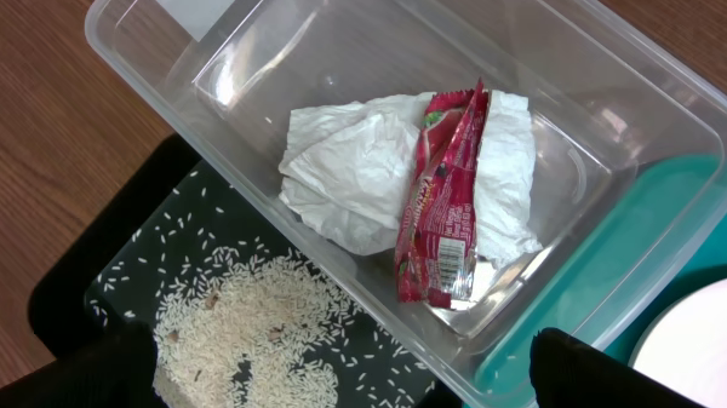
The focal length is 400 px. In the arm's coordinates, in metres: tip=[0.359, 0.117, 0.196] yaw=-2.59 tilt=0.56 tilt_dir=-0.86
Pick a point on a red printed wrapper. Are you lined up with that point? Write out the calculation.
Red printed wrapper: at (436, 234)
Where the gripper would land: (363, 292)
Gap right in the picture: about 0.042 m
Gap up in the picture: about 0.030 m
Picture right, in the arm's axes = (cos(yaw), sin(yaw)) = (cos(-2.59), sin(-2.59)) = (-0.852, -0.524)
Picture up, in the arm's axes = (-sin(yaw), cos(yaw)) = (0.524, -0.852)
Move = gap right * picture right + gap up * picture up = 0.042 * (-0.852, -0.524) + 0.030 * (0.524, -0.852) = (-0.020, -0.048) m
Target = tip + move = (0.359, 0.117) + (-0.020, -0.048) = (0.339, 0.069) m
Distance to move = sqrt((-0.020)^2 + (-0.048)^2) = 0.052 m
Lined up (within 0.02 m)? 0.052 >= 0.02, so no
